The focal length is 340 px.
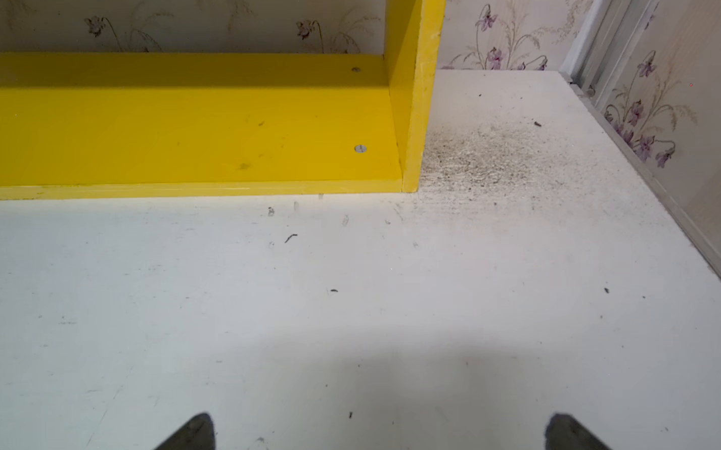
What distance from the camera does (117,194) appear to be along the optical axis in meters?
0.256

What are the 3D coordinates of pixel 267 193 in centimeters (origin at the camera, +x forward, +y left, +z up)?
(25.7, 6.8, 2.1)

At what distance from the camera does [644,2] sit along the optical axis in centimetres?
35.0

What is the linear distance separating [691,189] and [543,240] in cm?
20.8

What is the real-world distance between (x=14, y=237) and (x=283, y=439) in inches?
8.78

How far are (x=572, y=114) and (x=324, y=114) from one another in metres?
0.243

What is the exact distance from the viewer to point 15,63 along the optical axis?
1.195 ft

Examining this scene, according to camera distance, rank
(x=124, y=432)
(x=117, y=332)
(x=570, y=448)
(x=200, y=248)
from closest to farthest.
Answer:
(x=570, y=448)
(x=124, y=432)
(x=117, y=332)
(x=200, y=248)

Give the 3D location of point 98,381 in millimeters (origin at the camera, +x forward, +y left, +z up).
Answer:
(174, 130, -73)

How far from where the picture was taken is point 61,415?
164 mm

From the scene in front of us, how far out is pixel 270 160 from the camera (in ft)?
0.877

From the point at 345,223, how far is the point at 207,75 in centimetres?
22.5

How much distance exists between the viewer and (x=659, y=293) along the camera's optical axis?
0.199 meters

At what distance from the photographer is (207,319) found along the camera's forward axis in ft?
0.637

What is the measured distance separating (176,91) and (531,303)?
0.343 meters

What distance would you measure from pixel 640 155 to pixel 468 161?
0.775 feet

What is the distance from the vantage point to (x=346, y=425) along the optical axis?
15.8cm

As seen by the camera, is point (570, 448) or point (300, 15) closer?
point (570, 448)

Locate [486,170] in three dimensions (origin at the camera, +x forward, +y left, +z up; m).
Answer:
(0.274, -0.104, 0.041)

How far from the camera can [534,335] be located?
184mm

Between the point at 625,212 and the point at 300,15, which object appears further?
the point at 300,15

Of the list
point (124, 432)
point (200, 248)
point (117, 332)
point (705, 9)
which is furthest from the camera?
point (705, 9)

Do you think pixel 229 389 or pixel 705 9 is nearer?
pixel 229 389
